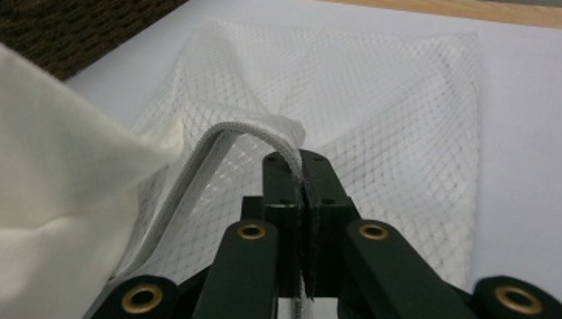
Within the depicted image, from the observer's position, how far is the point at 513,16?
343 mm

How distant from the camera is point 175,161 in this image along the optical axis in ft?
0.719

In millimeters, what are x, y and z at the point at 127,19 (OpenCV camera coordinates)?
(-162, -149, 345)

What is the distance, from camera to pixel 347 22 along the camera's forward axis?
34.0cm

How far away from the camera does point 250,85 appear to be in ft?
0.909

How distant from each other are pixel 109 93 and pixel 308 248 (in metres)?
0.272

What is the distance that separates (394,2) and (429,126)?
0.727ft

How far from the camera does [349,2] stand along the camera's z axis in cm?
38.8

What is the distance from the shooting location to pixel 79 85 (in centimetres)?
30.0

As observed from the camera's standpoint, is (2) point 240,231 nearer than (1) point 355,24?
Yes

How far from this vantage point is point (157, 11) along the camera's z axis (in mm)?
376

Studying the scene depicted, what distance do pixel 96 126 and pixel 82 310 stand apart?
99 millimetres

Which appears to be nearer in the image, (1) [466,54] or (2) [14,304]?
(2) [14,304]

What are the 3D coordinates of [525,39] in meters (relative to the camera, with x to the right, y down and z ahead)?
(0.209, -0.103, 0.296)

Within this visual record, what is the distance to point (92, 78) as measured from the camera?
0.309 m

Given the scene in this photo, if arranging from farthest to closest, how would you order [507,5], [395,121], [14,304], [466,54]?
[507,5] > [466,54] > [395,121] > [14,304]

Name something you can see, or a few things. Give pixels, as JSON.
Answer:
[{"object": "mesh bag", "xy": [369, 87]}, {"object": "garment", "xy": [13, 172]}]
